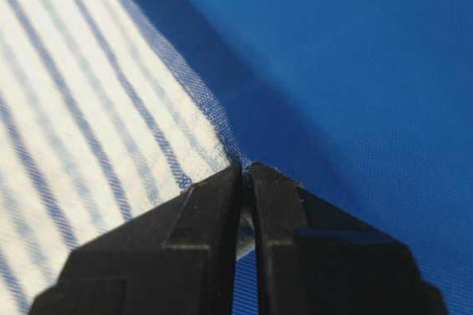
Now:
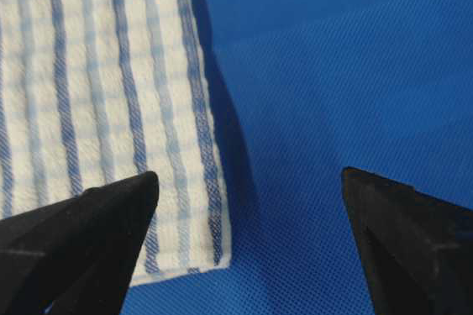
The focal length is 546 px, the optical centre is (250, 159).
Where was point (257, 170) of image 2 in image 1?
out of view
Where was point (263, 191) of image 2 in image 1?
out of view
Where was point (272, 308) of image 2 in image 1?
out of view
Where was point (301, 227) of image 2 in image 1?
out of view
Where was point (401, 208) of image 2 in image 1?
on the gripper
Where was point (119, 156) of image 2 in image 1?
out of view
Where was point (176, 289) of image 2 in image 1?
out of view
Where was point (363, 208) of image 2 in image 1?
on the gripper
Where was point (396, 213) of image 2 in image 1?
on the gripper
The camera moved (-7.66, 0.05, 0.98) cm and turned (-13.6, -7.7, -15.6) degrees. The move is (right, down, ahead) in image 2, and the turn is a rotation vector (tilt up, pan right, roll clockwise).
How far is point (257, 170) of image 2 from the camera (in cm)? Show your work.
In image 1: out of view, so can't triangulate
Estimated depth ≈ 20.6 cm
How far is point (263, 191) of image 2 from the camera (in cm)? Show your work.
In image 1: out of view, so can't triangulate
Estimated depth ≈ 20.4 cm
